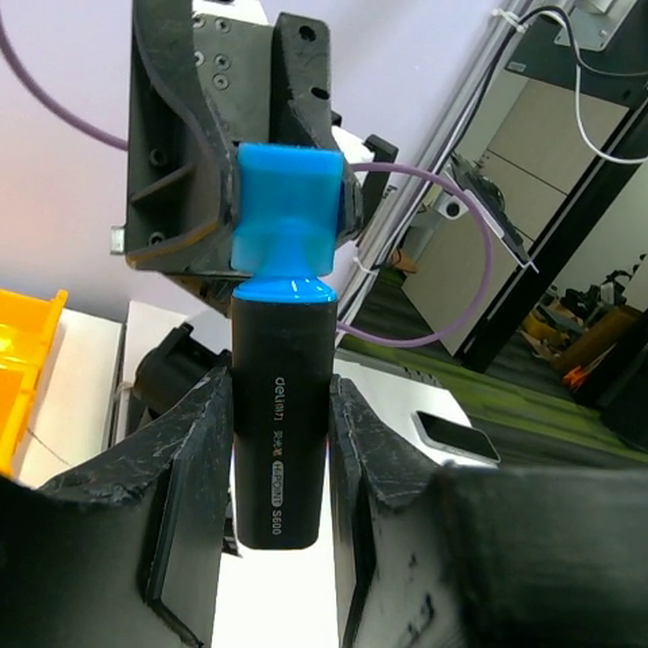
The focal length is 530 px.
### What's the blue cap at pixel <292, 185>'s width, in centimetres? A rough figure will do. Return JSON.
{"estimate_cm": 2}

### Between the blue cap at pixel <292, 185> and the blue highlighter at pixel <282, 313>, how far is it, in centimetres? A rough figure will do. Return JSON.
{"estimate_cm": 3}

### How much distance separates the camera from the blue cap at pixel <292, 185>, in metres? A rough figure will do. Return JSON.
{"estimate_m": 0.12}

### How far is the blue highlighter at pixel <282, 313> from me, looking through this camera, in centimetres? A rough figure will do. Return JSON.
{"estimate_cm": 13}

